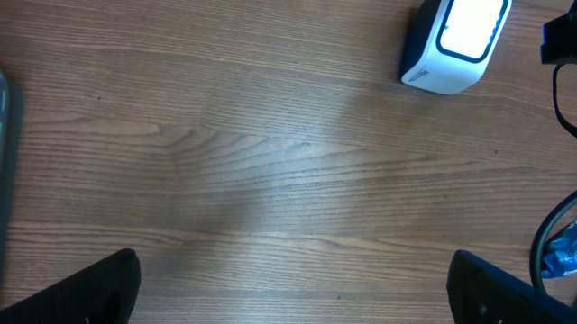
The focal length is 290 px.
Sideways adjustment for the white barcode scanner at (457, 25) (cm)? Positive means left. -19.8
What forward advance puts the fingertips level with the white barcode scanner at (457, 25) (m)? 0.310
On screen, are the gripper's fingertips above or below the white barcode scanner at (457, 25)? below
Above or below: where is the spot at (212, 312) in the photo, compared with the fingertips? below
